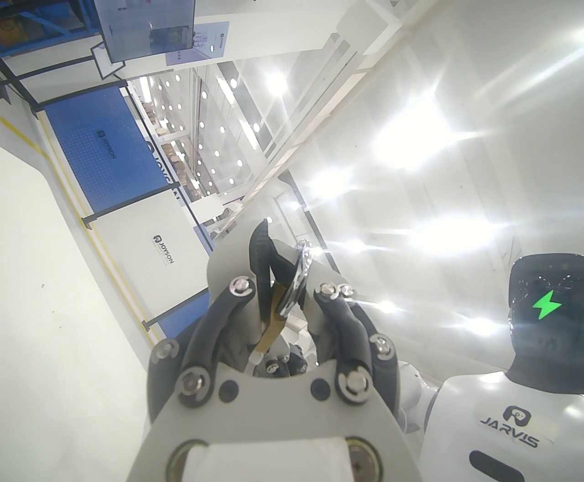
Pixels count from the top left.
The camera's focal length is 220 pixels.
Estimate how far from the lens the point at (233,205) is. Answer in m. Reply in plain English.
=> The point at (233,205) is at a depth of 8.421 m.
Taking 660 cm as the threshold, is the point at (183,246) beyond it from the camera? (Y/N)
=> N
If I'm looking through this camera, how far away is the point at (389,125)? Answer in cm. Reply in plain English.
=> The point at (389,125) lies at roughly 387.5 cm from the camera.
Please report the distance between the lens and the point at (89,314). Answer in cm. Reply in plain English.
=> The distance from the camera to the point at (89,314) is 42.0 cm.
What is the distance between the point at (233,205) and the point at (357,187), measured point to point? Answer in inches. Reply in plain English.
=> The Euclidean distance from the point at (233,205) to the point at (357,187) measures 197.8 in.
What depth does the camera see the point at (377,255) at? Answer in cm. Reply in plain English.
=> The z-distance from the camera to the point at (377,255) is 522.1 cm.
